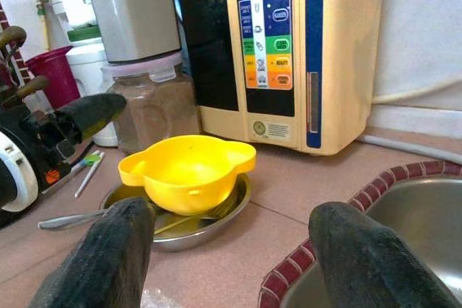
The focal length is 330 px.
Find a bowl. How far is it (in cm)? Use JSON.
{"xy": [187, 173], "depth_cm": 38.8}
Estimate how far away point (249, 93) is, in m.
0.426
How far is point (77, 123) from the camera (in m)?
0.263
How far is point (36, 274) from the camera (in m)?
0.321
